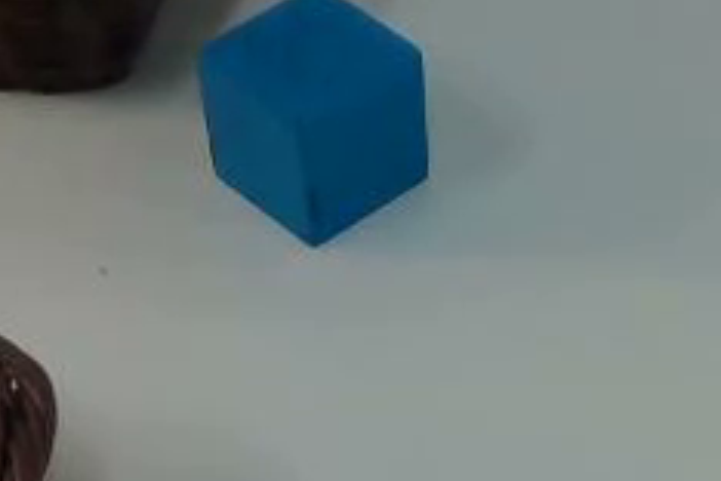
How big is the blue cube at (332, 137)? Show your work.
Real size ≈ 6.7 cm
Opposite edges: (265, 11), (372, 213)
Size in the image = sqrt((372 - 265)^2 + (213 - 11)^2) = 229 px
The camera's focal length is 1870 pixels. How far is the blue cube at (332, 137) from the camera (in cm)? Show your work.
Depth = focal length * real size / size in the image = 1870 * 6.7 / 229 = 54.7 cm
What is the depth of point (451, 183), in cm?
59.2
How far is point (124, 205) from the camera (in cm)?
58.7
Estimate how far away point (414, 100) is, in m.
0.565
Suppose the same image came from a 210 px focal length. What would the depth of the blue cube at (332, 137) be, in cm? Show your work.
Depth = focal length * real size / size in the image = 210 * 6.7 / 229 = 6.1 cm
